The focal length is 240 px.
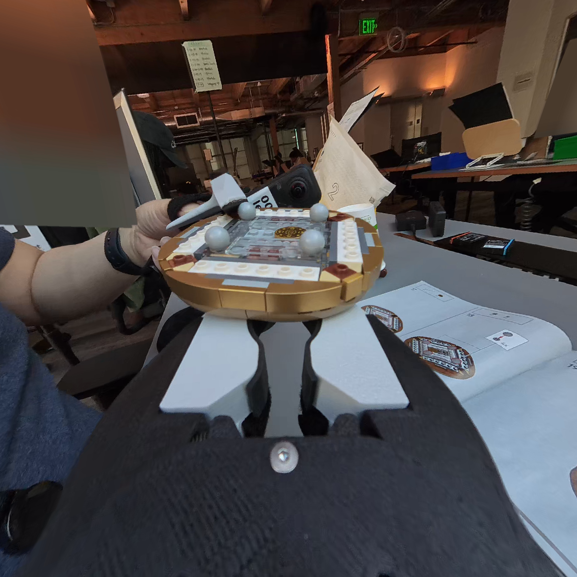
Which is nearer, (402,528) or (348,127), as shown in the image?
(402,528)

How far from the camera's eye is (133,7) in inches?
137.66

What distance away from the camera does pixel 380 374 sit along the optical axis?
72 mm

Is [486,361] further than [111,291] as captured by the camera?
No

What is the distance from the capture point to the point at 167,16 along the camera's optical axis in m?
3.623

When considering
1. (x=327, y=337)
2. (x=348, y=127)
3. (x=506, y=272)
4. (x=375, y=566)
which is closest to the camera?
(x=375, y=566)

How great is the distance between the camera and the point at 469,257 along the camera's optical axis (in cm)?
44.6

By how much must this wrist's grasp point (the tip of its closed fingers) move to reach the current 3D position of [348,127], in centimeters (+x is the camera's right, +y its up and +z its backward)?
(25.1, 65.6, -85.4)

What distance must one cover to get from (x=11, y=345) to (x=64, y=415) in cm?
7.2

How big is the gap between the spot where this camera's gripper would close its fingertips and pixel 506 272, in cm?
41.3

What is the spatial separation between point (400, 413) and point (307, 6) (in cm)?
603.9

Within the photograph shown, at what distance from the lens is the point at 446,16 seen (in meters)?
4.719

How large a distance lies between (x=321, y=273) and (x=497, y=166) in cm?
217.3

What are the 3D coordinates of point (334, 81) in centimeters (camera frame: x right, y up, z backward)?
(86.6, 388.6, -454.7)

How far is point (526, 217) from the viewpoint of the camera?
1.412 metres

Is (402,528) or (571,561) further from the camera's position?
(571,561)

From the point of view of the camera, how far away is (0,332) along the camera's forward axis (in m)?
0.195

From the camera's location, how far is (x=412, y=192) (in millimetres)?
2264

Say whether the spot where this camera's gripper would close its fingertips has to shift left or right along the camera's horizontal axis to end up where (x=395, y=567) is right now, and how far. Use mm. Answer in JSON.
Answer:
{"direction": "right", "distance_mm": 18}

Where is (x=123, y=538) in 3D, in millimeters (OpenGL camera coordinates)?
(-27, -42, -40)

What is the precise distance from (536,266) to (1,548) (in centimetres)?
63.0

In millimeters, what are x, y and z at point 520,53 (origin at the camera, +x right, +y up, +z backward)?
(3354, 3393, -3498)

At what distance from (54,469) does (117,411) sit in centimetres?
19.4

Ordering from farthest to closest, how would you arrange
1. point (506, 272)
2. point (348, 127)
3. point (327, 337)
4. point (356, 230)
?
point (348, 127), point (506, 272), point (356, 230), point (327, 337)

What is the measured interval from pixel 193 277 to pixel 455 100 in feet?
7.283

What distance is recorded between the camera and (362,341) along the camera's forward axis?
8.3cm

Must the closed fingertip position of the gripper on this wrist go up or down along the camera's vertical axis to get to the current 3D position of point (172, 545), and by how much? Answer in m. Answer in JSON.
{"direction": "down", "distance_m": 0.055}
